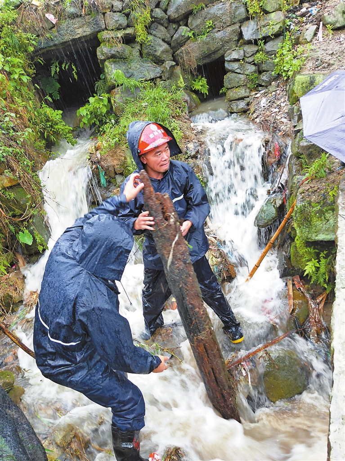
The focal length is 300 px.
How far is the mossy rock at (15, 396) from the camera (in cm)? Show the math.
Edge pixels: (23, 387), (12, 399)
Physical size ≈ 20.7 cm
Size in pixels = √((23 − 12)² + (399 − 387)²) = 16 px
Depth = focal length × physical size ÷ size in pixels = 300 × 20.7 ÷ 16 = 388.1 cm
